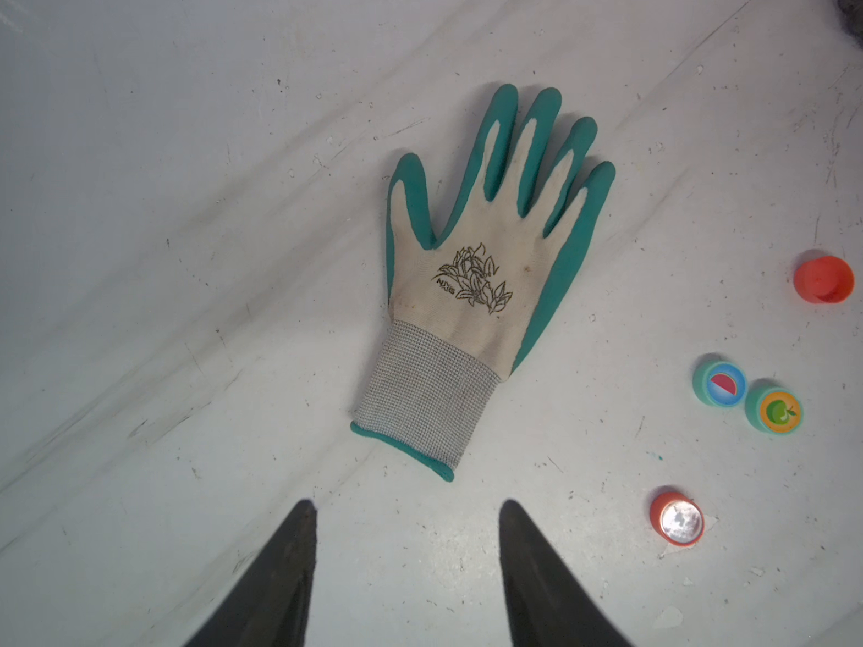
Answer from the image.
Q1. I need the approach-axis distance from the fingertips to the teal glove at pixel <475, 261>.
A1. The teal glove at pixel <475, 261> is 156 mm ahead.

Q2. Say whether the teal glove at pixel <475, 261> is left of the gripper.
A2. nope

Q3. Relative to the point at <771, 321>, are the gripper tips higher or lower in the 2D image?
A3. The gripper tips are lower in the 2D image.

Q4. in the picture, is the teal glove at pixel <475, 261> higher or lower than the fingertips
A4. The teal glove at pixel <475, 261> is higher in the picture.

